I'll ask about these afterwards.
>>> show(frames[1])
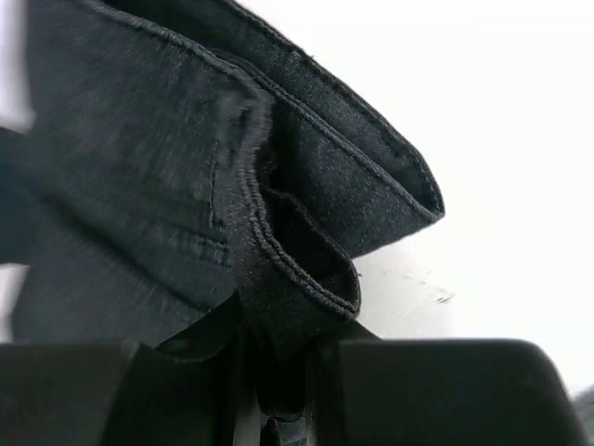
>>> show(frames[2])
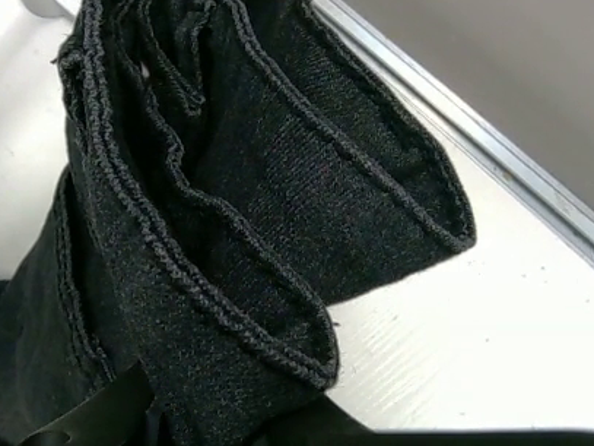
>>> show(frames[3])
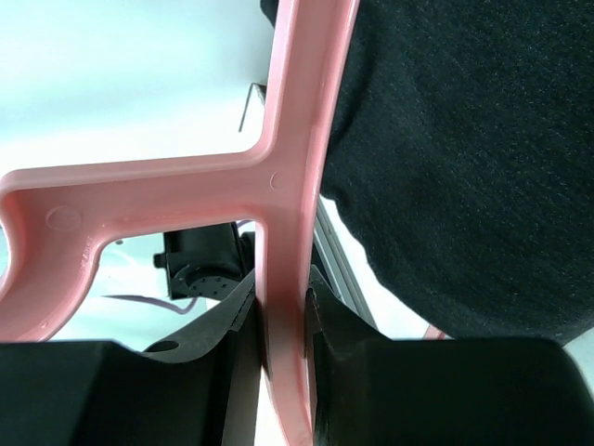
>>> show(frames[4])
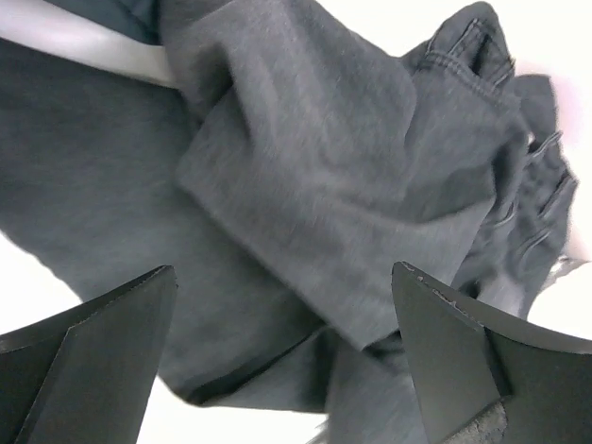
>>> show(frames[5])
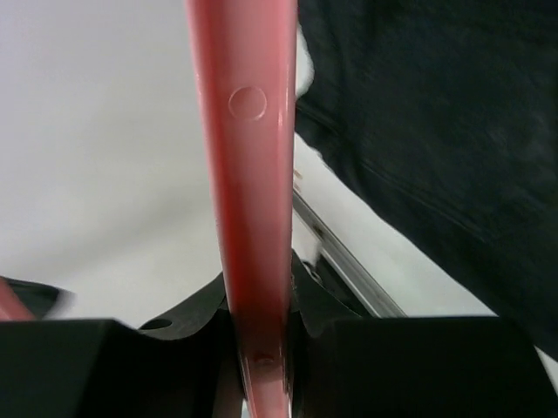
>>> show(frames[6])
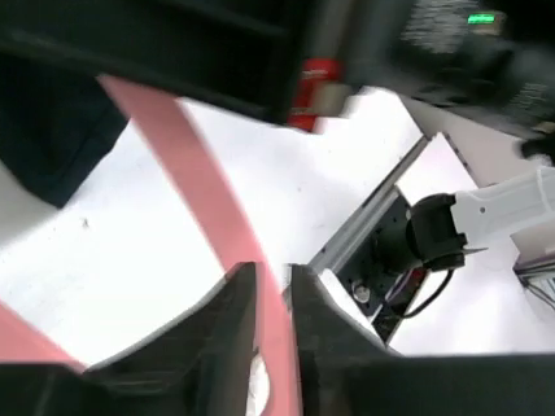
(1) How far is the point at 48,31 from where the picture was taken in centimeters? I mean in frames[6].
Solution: Approximately 13.2 cm
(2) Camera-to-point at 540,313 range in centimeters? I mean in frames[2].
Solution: Approximately 35.4 cm
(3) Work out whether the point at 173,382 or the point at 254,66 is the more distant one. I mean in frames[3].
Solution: The point at 254,66
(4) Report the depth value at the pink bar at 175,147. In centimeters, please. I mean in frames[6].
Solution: Approximately 16.6 cm
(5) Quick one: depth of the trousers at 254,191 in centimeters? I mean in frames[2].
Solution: Approximately 10.2 cm
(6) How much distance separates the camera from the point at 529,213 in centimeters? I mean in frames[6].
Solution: Approximately 49.9 cm
